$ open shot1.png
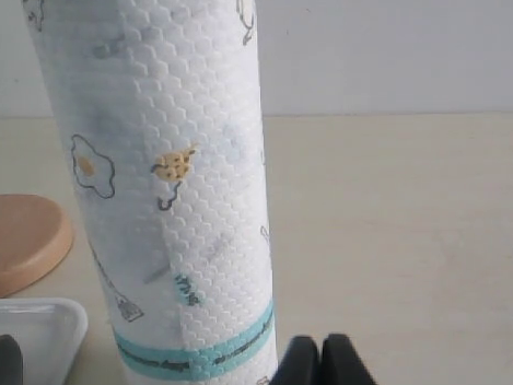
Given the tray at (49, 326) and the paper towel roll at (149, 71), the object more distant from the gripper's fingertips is the tray.
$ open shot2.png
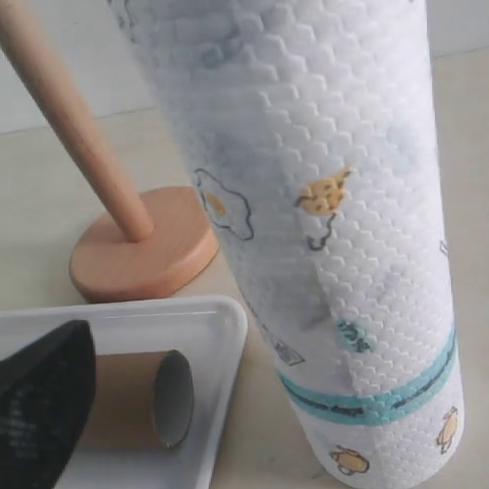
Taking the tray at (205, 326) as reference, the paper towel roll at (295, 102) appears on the right side in the photo.
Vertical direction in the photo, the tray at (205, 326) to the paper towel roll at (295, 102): up.
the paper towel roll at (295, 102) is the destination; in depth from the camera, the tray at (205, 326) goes closer
